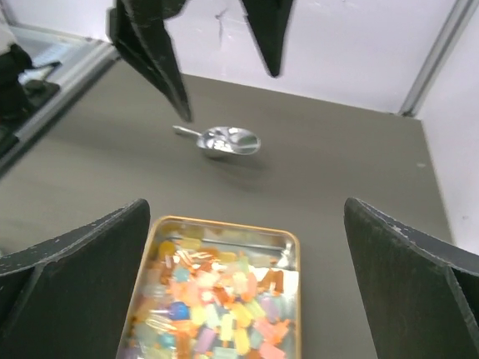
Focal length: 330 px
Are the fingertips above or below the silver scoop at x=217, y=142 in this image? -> below
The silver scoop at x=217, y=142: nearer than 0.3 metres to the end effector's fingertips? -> nope
